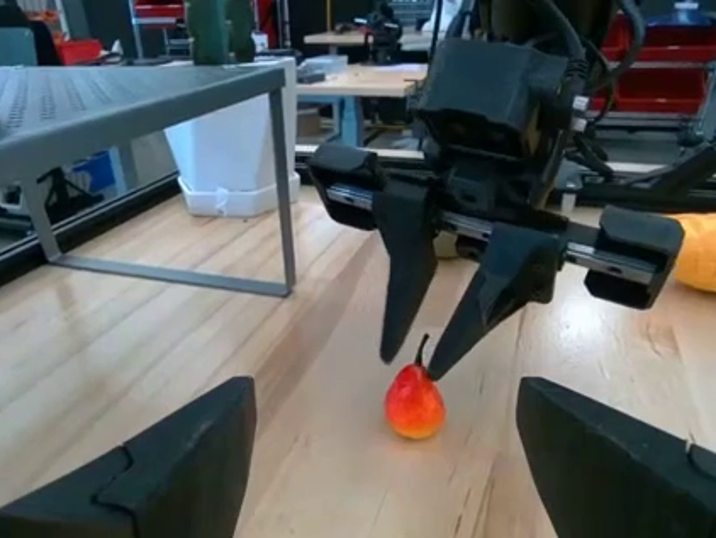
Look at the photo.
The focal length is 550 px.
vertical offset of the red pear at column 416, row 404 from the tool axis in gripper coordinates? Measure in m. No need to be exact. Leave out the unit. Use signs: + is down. 0.07
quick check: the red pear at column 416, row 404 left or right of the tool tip right
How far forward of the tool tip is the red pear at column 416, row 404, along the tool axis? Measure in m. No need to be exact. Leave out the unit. 0.13
